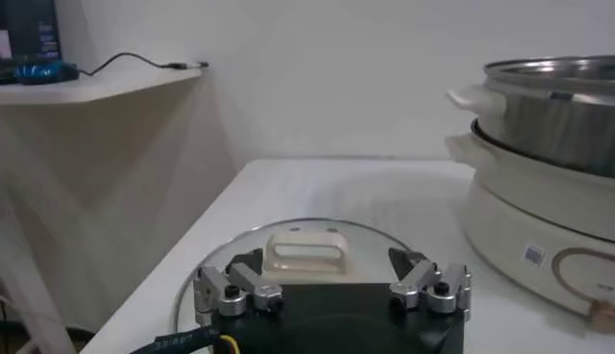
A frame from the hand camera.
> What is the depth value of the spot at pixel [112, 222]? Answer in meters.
~0.915 meters
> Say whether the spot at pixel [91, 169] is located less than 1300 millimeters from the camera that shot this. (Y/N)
Y
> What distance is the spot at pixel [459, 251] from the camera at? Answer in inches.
~15.9 inches
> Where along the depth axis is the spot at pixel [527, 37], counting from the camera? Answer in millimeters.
~580 millimeters
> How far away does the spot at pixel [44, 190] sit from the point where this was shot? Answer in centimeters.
~90.5 centimeters
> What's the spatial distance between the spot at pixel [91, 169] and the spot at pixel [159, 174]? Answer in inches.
~7.8 inches
